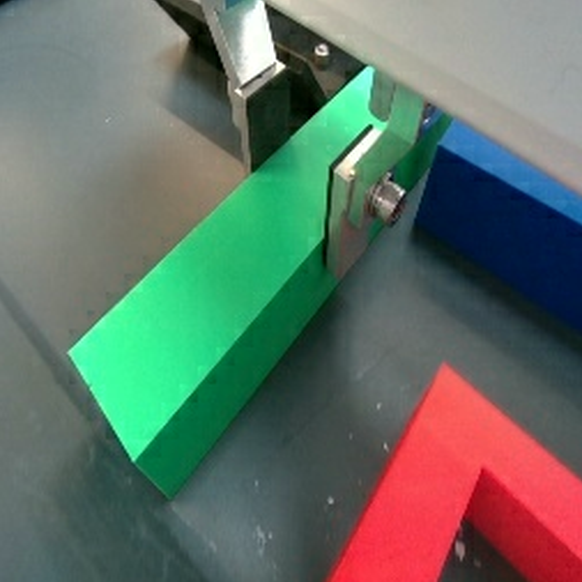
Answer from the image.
Of the two, pixel column 49, row 378 and pixel column 63, row 539, the one nearest the camera is pixel column 63, row 539.
From the lens, pixel column 376, row 433 is about 136 millimetres away.
The Euclidean distance from pixel column 63, row 539 to pixel column 251, row 224 measures 97 millimetres.
The real-world distance between pixel column 74, row 408 and pixel column 86, row 387 is approximately 15 millimetres.
Pixel column 341, row 403 is at a depth of 141 millimetres.
Measured in 3D, the distance from pixel column 376, row 433 to pixel column 341, row 403 is 15 millimetres.
From the lens, pixel column 74, row 408 is about 127 millimetres away.
